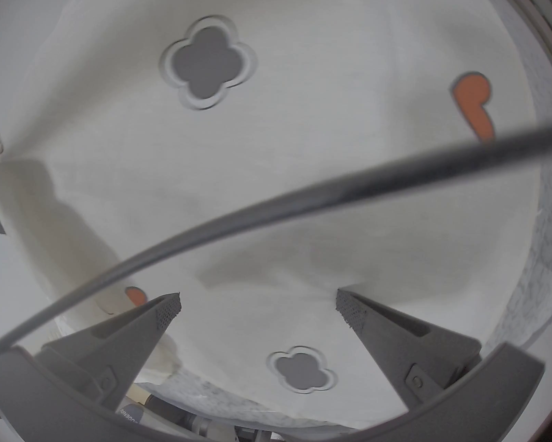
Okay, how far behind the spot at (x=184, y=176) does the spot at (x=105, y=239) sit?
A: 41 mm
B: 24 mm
B
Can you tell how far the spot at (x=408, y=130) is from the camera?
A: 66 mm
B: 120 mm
A
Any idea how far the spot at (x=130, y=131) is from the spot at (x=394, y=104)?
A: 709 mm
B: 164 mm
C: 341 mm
B
